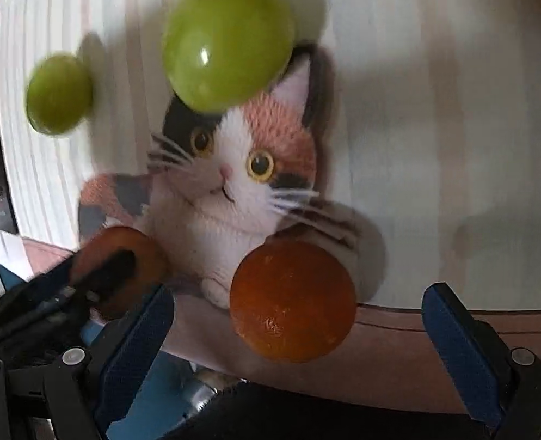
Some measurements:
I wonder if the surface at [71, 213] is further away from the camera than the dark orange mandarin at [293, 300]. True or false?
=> True.
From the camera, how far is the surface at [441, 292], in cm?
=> About 9.7 cm.
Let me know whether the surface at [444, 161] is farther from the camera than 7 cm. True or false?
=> True.
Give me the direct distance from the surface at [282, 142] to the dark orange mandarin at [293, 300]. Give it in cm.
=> Straight line: 7.4 cm.
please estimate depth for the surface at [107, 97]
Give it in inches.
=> Approximately 8.5 in.
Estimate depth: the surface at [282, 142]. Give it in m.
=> The camera is 0.158 m from the surface at [282, 142].
